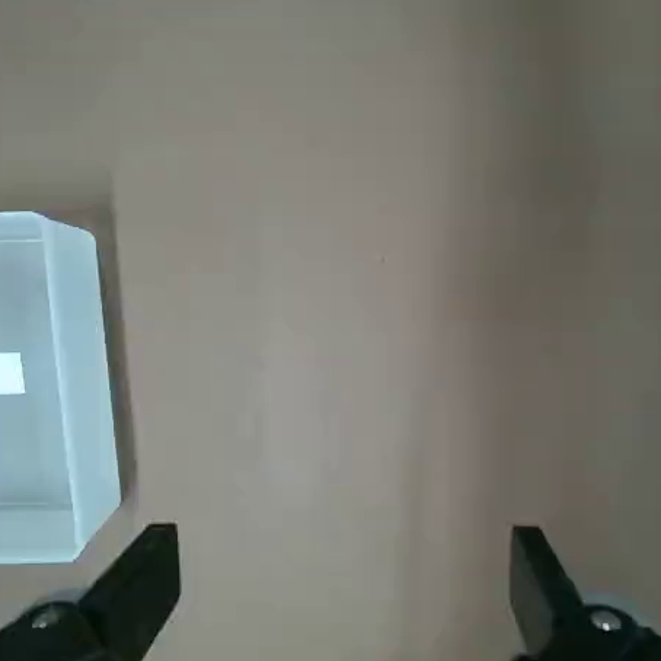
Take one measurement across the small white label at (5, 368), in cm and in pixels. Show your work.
True size ≈ 4.5 cm
Opposite edges: (5, 353), (5, 393)
Size in pixels = 393 − 353 = 40 px
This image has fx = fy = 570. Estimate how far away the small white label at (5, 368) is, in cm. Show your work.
Distance = focal length × true size ÷ size in pixels = 570 × 4.5 ÷ 40 = 64.1 cm
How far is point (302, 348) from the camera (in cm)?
60.2
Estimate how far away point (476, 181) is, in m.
0.57
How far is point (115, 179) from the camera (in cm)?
58.4
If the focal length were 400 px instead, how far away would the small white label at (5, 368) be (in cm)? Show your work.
Distance = focal length × true size ÷ size in pixels = 400 × 4.5 ÷ 40 = 45.0 cm
